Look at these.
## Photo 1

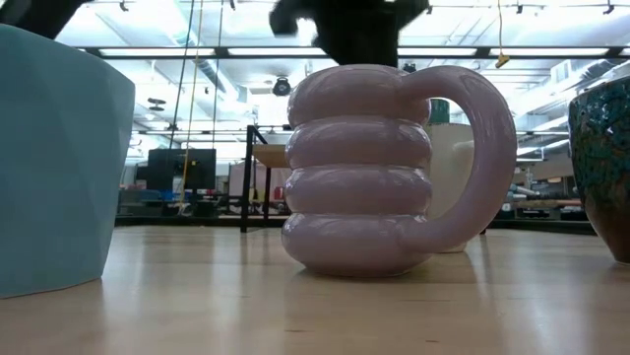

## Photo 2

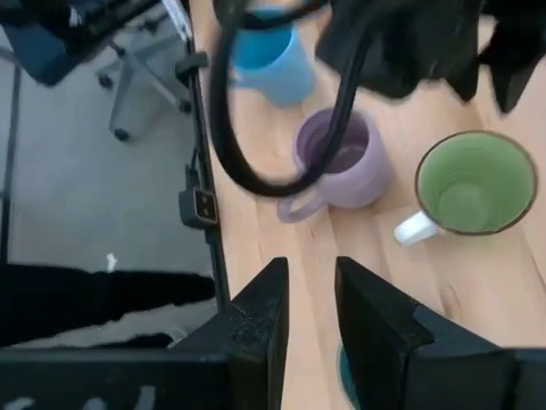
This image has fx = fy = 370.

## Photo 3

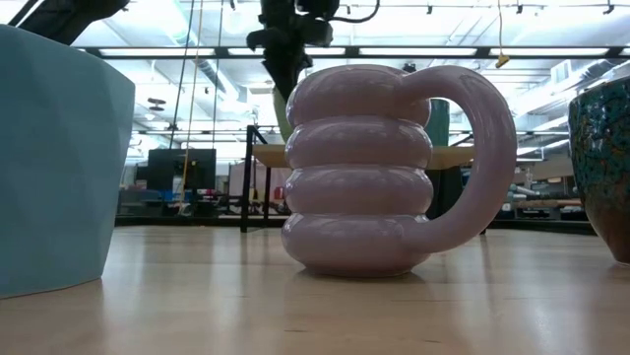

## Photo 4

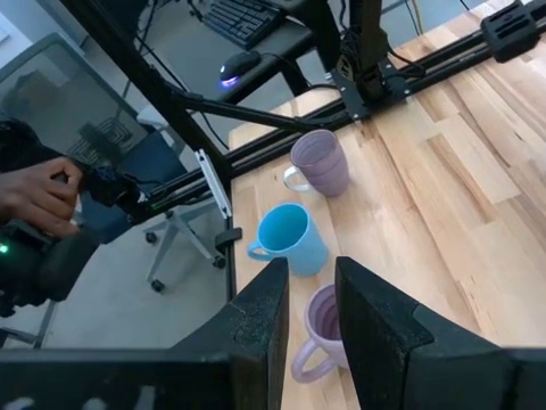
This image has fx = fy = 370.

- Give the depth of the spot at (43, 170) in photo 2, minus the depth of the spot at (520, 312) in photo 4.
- 164.2 centimeters
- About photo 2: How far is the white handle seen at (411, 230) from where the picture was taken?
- 31.9 centimeters
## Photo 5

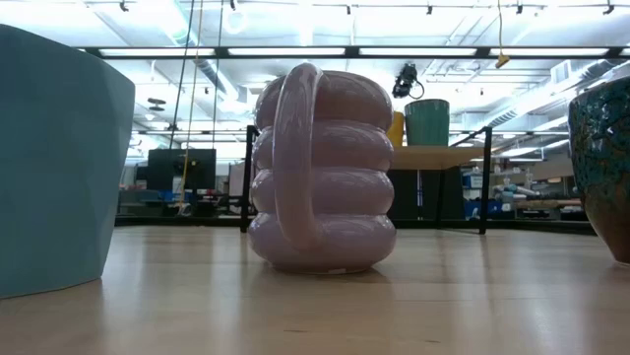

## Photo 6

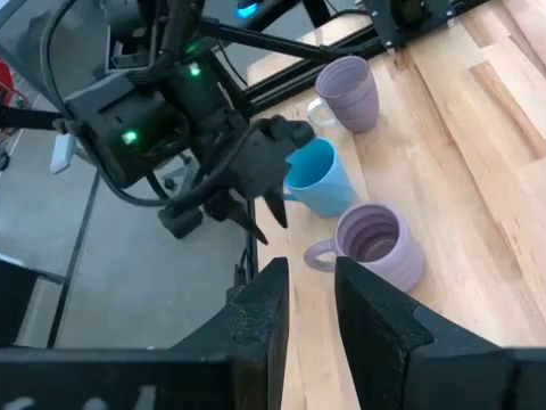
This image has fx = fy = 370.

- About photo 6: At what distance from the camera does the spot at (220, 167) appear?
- 32.5 centimeters
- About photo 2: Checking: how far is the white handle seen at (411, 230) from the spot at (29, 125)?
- 254.3 centimeters
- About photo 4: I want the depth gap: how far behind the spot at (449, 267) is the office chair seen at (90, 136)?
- 127.0 centimeters
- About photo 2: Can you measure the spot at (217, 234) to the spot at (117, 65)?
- 176.2 centimeters
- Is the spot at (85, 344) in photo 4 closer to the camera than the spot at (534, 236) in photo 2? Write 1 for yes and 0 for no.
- 0
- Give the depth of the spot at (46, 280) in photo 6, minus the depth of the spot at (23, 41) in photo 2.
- 92.2 centimeters
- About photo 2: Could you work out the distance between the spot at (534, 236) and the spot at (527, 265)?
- 3.0 centimeters
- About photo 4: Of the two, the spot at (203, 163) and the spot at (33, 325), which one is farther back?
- The spot at (33, 325)
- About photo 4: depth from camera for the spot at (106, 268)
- 232.3 centimeters
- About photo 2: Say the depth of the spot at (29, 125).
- 223.9 centimeters
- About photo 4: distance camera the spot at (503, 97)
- 62.9 centimeters
